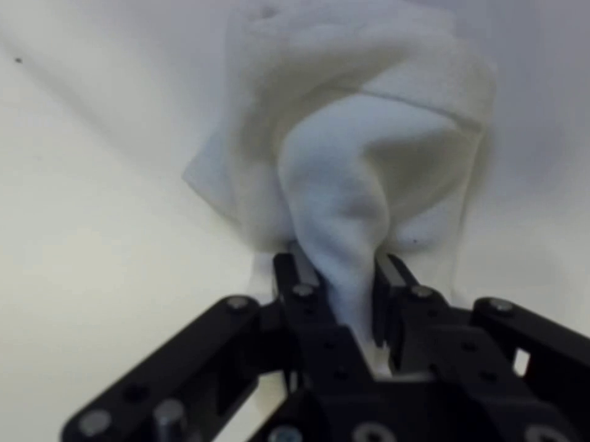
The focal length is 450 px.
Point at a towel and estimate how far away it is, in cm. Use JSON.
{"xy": [333, 160], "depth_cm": 14.6}
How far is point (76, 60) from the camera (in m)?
0.167
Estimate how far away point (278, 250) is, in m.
0.186
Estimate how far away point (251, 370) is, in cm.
11.9
